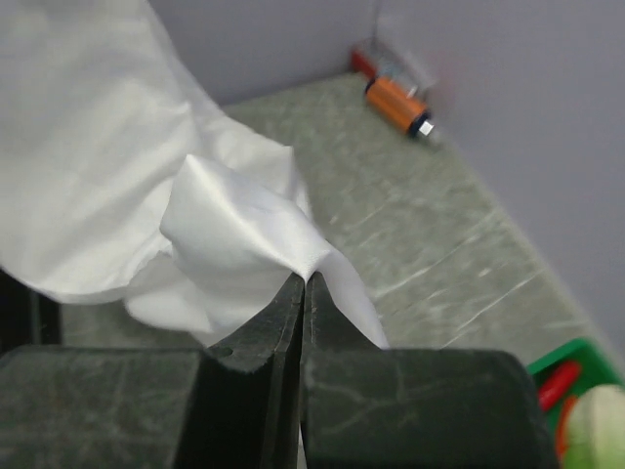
Next: the point at 606,438 or the point at 474,201, which is closer to the camera?
=> the point at 606,438
Next: the point at 419,106 or the point at 483,347, which is closer to the camera?
=> the point at 483,347
Next: the point at 125,345 or the point at 529,240, which is closer to the camera?
=> the point at 125,345
Is the point at 588,303 less than 400 mm out from the lens? Yes or no?
=> no
Work out how far the point at 606,438 is from the point at 588,303. (in mm)
=> 208 mm
